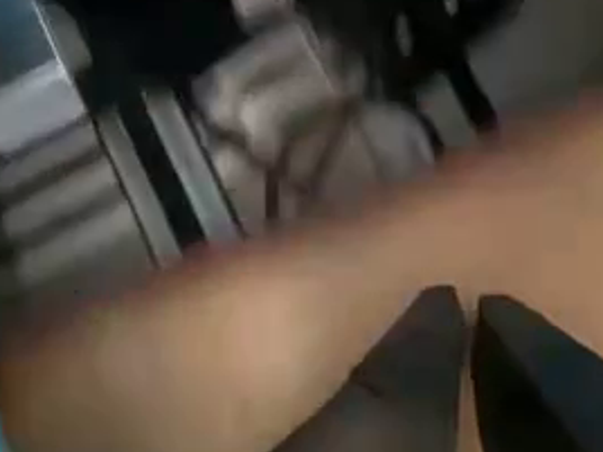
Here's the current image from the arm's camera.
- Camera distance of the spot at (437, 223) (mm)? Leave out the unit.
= 109
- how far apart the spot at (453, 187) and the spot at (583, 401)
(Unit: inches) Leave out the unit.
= 2
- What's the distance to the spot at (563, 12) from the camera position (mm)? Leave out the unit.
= 111
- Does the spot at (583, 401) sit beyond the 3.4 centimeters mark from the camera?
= Yes.
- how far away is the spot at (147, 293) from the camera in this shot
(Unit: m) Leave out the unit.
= 0.11
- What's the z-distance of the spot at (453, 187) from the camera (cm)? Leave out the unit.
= 11
